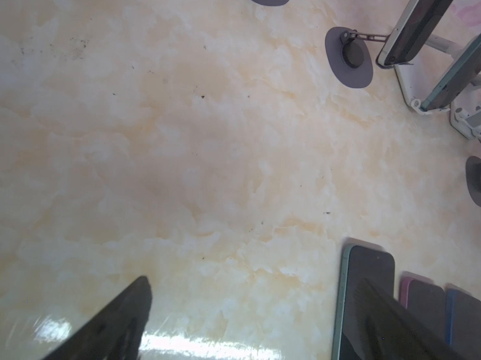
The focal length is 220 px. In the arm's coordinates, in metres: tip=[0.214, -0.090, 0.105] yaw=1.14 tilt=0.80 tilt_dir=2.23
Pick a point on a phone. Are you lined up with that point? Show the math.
Phone: pixel (363, 261)
Spot straight below the gripper: (203, 254)
Error right in the image: about 0.168 m
Error up in the image: about -0.015 m
Image right, in the arm's axes = (cos(yaw), sin(yaw)) = (cos(1.14), sin(1.14)) = (0.418, 0.909)
Image up, in the arm's axes = (-sin(yaw), cos(yaw)) = (-0.909, 0.418)
Move = error right * image right + error up * image up = 0.168 * (0.418, 0.909) + (-0.015) * (-0.909, 0.418) = (0.084, 0.146) m
Target = tip + move = (0.214, -0.090) + (0.084, 0.146) = (0.298, 0.056) m
Distance to move = sqrt(0.084^2 + 0.146^2) = 0.168 m
Lined up (within 0.02 m)? 0.168 >= 0.02, so no
